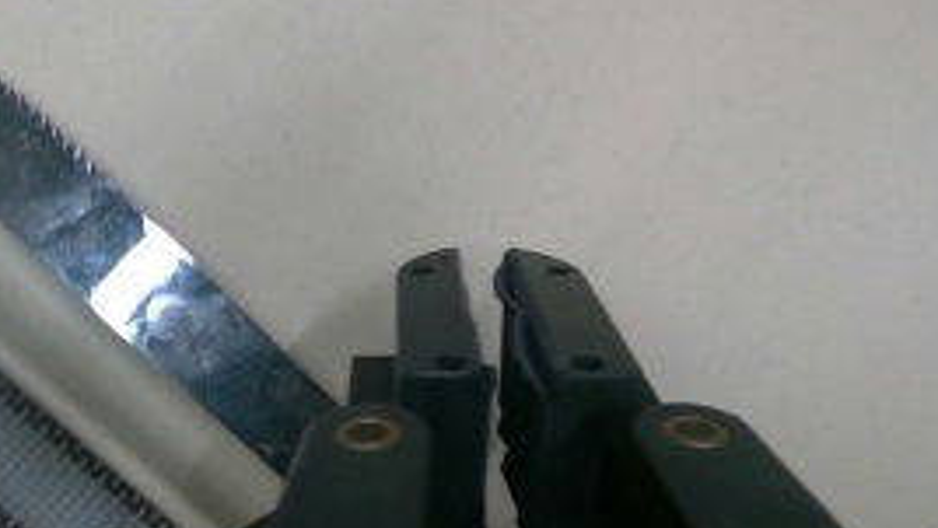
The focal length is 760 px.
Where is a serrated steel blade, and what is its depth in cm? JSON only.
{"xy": [40, 190], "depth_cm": 11.2}
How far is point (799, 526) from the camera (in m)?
0.061
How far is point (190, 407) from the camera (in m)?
0.109
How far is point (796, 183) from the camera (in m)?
0.126
